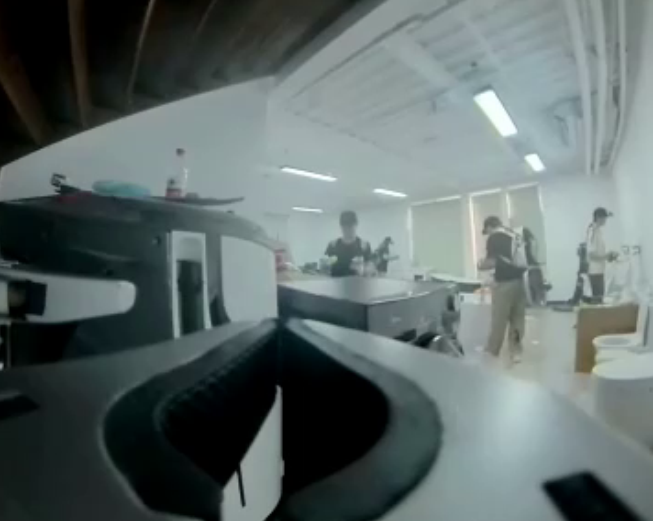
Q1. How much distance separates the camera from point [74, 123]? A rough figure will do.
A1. ~1.0 m.

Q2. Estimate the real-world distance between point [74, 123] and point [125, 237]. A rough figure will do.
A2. ~1.5 m.

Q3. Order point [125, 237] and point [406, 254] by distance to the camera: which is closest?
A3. Point [125, 237].

